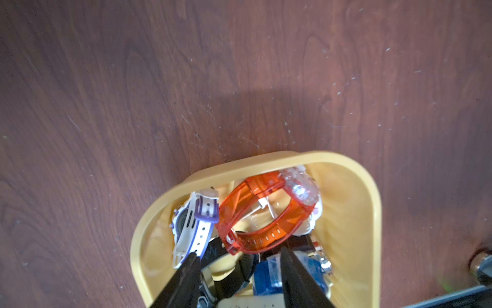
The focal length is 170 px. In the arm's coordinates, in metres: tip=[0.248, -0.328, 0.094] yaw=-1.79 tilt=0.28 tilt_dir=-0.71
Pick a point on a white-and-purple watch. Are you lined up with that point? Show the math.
White-and-purple watch: at (196, 226)
Going straight down, the gripper lands at: (236, 215)
Error right in the image: about -0.029 m
Error up in the image: about -0.001 m
Image right, in the arm's axes = (cos(yaw), sin(yaw)) = (cos(-1.79), sin(-1.79)) = (-0.217, -0.976)
Image up, in the arm's axes = (-sin(yaw), cos(yaw)) = (0.976, -0.217)
Move = error right * image right + error up * image up = -0.029 * (-0.217, -0.976) + (-0.001) * (0.976, -0.217) = (0.005, 0.029) m
Goal = tip + move = (0.248, -0.328) + (0.005, 0.029) = (0.253, -0.299) m
Distance to move = sqrt(0.005^2 + 0.029^2) = 0.029 m
Lined up (within 0.02 m)? 0.029 >= 0.02, so no
